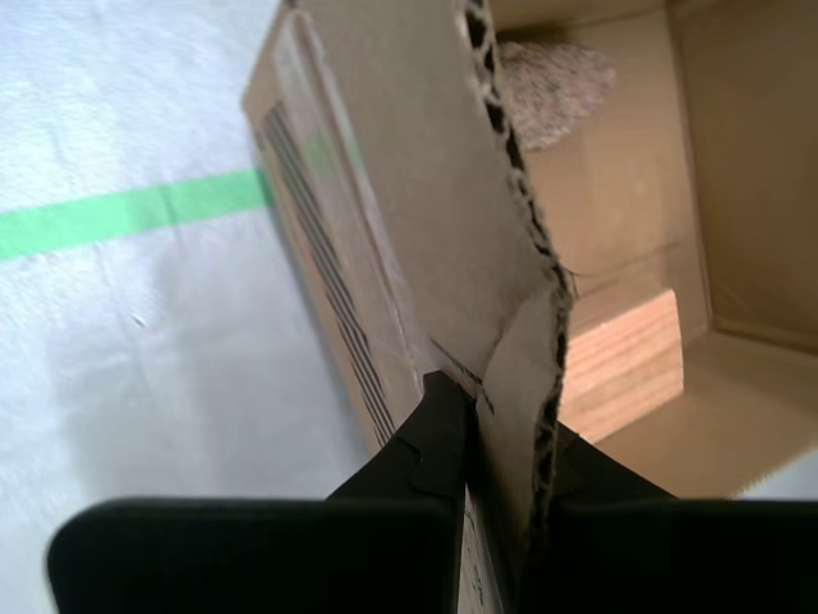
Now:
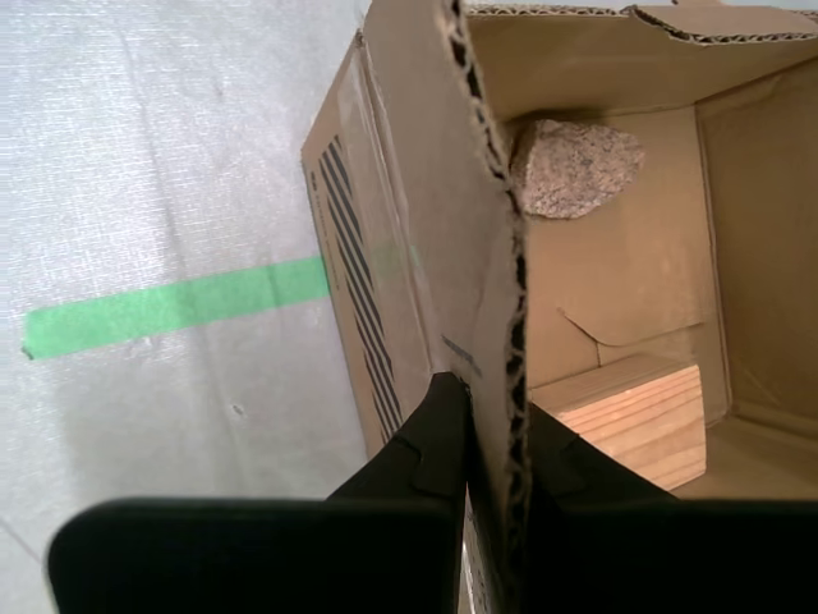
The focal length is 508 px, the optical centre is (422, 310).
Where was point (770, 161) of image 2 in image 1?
[747, 66]
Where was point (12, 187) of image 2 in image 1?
out of view
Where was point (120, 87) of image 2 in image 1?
out of view
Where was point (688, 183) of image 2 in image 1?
[661, 96]
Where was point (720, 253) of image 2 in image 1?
[696, 169]
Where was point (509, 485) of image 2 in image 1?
on the gripper
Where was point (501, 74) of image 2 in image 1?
out of view
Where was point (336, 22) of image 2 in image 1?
out of view
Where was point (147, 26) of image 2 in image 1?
out of view
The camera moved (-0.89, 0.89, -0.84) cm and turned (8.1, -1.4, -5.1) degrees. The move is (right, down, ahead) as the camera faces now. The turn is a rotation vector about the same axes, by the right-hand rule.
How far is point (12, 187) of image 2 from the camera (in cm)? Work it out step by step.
Same point in image 1: out of view, so can't triangulate
Depth by eye ≈ 18.7 cm
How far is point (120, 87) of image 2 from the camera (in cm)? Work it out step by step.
Same point in image 1: out of view, so can't triangulate
Depth by eye ≈ 19.9 cm
